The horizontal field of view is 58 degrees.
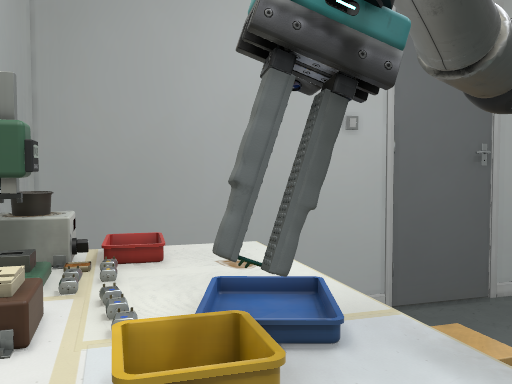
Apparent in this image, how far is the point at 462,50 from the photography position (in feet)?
1.210

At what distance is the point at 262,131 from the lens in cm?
23.1

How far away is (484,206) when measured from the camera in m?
3.216

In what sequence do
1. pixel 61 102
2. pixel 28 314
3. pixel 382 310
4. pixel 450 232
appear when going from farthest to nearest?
1. pixel 450 232
2. pixel 61 102
3. pixel 382 310
4. pixel 28 314

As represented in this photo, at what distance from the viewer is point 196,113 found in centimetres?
258.9

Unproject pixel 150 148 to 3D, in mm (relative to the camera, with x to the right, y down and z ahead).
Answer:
(-576, -237, 2524)

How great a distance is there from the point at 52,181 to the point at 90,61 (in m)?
0.654

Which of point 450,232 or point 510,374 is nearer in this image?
point 510,374

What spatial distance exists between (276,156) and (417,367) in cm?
242.8

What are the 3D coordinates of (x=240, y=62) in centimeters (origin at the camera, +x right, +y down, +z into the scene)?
(-8.9, -74.2, 265.1)

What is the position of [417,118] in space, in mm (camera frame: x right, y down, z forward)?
(1056, -480, 3022)

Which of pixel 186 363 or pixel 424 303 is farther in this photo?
pixel 424 303

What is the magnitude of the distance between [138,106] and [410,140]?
1726 mm

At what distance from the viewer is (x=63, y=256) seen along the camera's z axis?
2.257 feet

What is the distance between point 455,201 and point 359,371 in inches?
121.62

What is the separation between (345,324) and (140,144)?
222.6 cm

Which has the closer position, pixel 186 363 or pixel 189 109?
pixel 186 363

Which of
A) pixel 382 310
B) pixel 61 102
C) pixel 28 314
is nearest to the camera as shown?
pixel 28 314

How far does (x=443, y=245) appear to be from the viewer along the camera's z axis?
3.129 metres

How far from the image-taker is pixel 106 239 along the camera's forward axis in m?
0.762

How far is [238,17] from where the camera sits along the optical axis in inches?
103.76

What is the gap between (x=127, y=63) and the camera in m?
2.468

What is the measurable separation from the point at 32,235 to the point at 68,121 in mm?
1885
